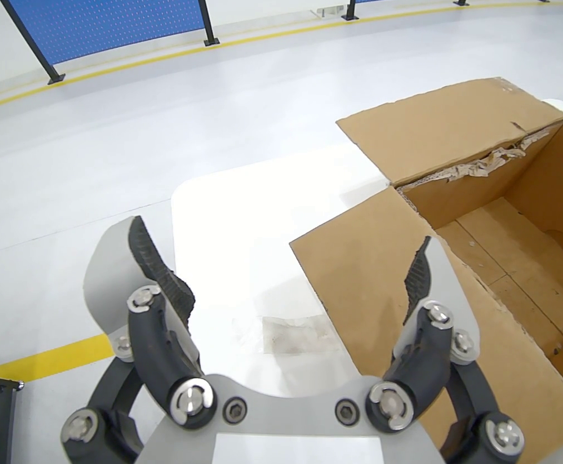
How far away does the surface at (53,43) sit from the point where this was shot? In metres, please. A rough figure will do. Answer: 2.02 m
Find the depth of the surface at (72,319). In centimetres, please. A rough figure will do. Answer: 103 cm
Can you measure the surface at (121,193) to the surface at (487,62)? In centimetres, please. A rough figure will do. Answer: 279 cm
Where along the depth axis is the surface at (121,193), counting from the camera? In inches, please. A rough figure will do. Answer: 54 in
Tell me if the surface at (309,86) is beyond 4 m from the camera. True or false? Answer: false
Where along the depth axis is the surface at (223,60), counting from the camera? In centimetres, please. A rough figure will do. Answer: 214 cm
